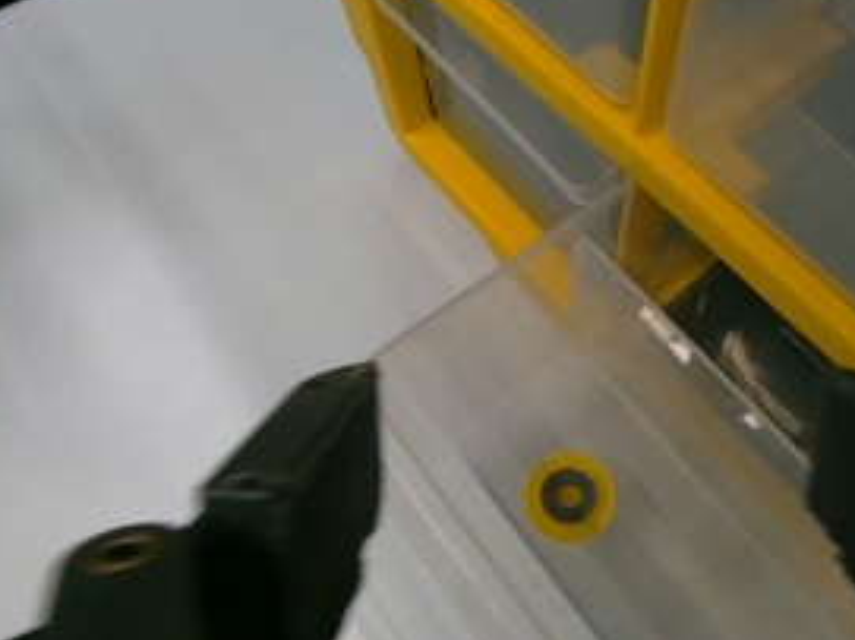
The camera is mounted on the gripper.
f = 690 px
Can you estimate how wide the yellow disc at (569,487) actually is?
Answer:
Approx. 29 millimeters
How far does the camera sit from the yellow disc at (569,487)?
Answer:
Approx. 230 millimeters
